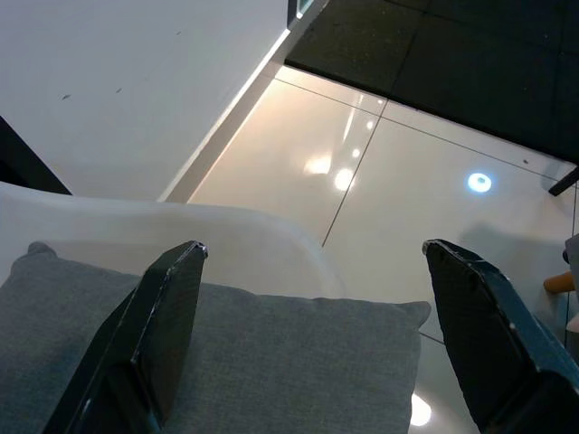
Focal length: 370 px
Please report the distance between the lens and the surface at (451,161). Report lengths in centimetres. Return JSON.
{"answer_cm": 100.3}

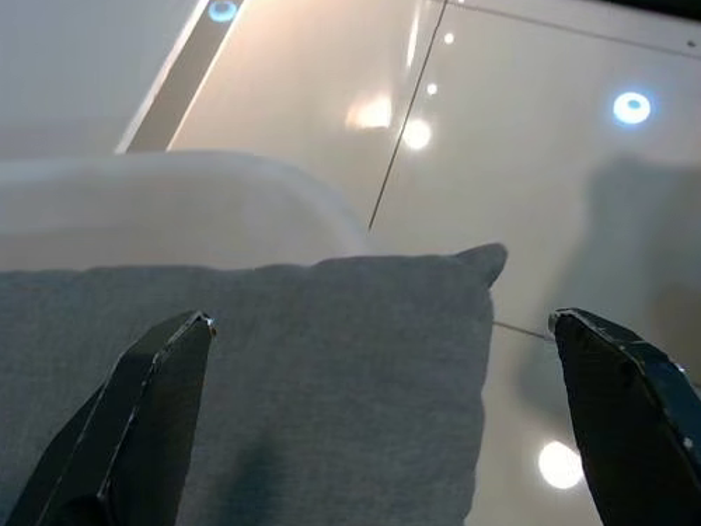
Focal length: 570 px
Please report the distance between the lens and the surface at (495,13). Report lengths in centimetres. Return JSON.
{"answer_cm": 99.3}

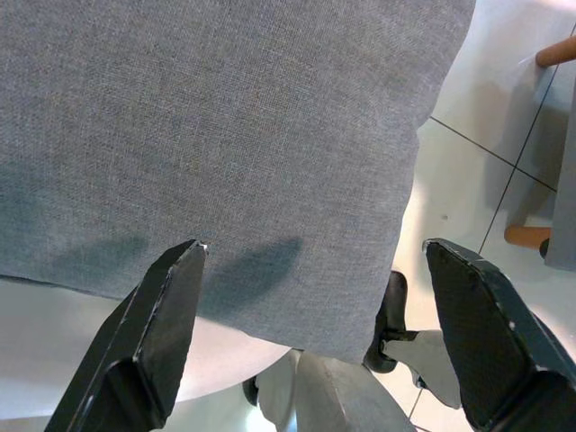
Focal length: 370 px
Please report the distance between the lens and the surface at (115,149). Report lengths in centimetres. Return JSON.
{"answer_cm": 14.1}

